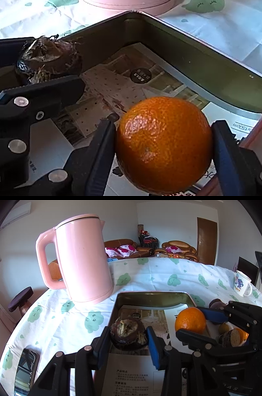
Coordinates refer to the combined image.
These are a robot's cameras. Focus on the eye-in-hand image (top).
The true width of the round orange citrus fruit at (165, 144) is 4.3 cm.
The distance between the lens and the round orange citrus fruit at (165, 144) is 10.3 cm.
